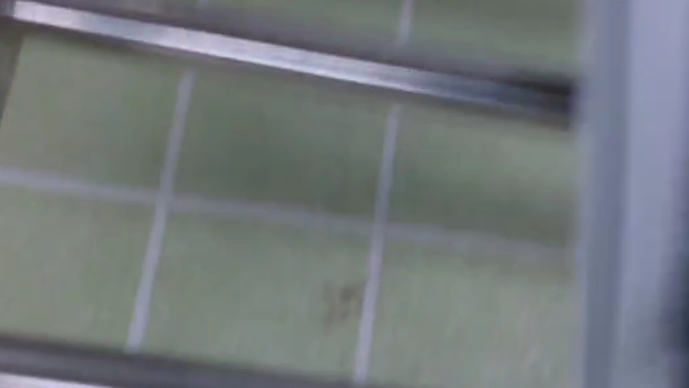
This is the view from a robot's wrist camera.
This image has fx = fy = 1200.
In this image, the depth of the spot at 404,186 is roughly 276 mm.
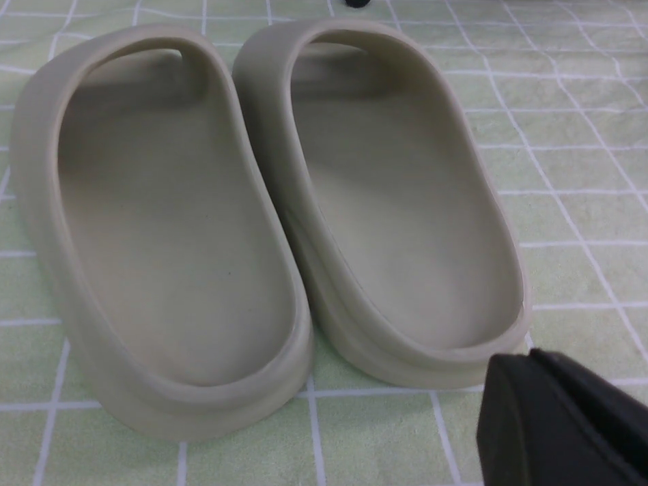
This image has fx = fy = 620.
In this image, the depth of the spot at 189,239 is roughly 263 mm.
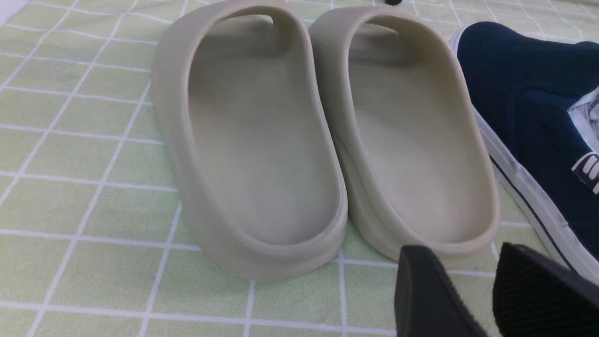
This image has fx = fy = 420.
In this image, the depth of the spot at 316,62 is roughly 305 mm.
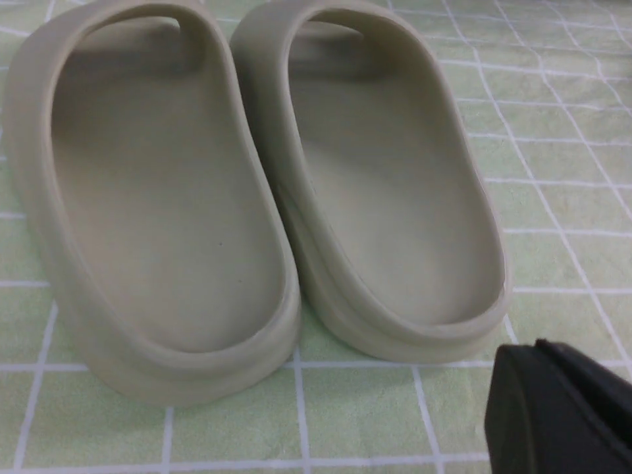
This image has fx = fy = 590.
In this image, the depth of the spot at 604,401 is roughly 96 mm.
